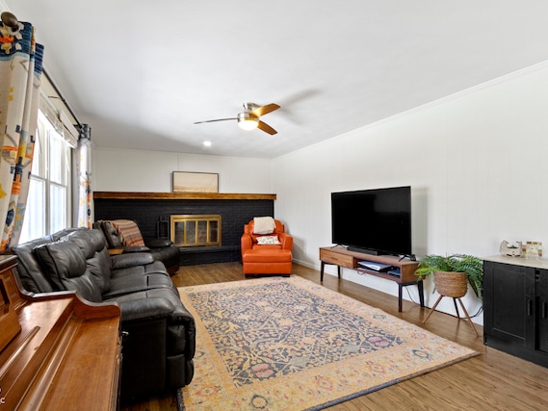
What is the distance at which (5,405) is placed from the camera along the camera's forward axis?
0.59 m

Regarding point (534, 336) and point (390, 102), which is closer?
point (534, 336)

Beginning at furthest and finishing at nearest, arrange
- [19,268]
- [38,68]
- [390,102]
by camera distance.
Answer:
[390,102] → [38,68] → [19,268]

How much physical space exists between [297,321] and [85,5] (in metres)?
2.94

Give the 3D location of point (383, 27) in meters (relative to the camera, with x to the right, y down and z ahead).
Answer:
(0.72, -1.18, 1.95)

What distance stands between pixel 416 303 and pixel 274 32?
327 cm

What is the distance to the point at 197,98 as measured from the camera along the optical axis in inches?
123

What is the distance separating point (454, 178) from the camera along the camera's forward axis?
318 cm

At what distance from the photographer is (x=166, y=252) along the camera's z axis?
476 centimetres

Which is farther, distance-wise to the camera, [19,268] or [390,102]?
[390,102]

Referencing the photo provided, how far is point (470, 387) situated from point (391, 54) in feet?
7.86

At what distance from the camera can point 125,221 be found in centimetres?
487

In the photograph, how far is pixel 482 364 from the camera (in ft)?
7.17

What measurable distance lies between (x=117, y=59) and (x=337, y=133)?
10.6 feet

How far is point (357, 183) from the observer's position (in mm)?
4415

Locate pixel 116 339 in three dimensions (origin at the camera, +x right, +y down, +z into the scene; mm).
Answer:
(-566, 479, 1040)

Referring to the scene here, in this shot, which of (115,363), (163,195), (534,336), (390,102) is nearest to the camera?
(115,363)

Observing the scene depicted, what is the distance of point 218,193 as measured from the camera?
6.12m

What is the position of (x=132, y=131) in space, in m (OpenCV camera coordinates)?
(-2.12, -1.11, 4.34)

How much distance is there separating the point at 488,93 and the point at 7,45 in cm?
376

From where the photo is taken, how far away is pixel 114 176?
547 centimetres

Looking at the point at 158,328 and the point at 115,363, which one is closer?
the point at 115,363

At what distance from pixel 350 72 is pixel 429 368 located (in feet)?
7.89
